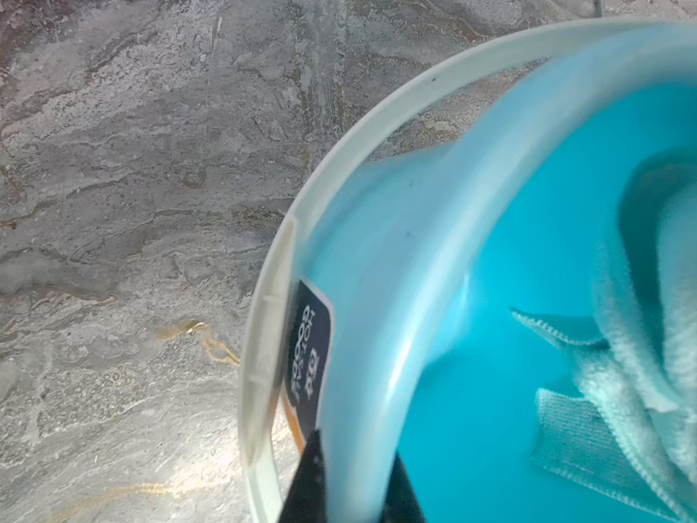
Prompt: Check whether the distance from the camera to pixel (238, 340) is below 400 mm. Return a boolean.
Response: true

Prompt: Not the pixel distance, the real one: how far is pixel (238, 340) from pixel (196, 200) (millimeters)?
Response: 86 mm

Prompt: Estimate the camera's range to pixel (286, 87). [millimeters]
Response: 262 mm

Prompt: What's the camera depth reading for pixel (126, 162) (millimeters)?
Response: 234 mm

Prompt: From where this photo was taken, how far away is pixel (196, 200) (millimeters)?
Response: 245 mm

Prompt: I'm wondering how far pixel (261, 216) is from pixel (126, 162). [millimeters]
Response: 84 mm

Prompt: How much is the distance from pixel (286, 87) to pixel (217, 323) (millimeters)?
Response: 153 mm

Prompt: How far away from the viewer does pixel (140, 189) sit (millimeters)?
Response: 236 mm

